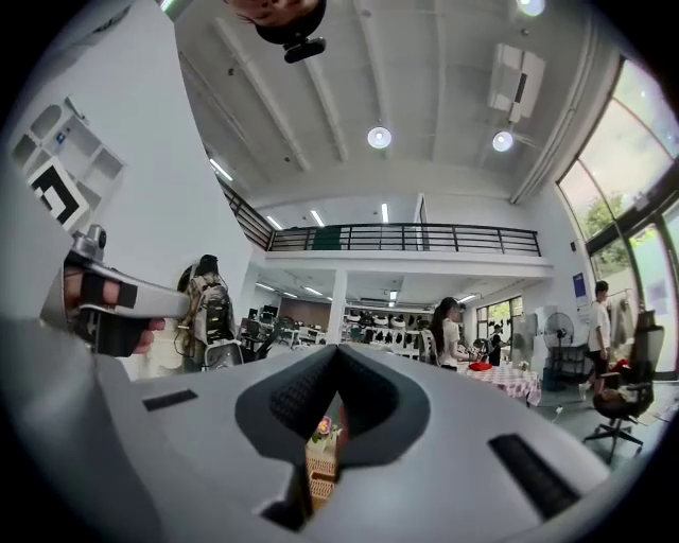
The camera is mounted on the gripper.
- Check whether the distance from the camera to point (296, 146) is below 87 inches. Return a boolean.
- False
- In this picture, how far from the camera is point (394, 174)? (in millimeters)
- 4397 millimeters, roughly.
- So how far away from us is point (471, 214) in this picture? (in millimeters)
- It's 3538 millimeters away.
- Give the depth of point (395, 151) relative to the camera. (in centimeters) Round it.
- It's roughly 409 centimeters from the lens.
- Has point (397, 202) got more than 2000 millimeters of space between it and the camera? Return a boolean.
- True
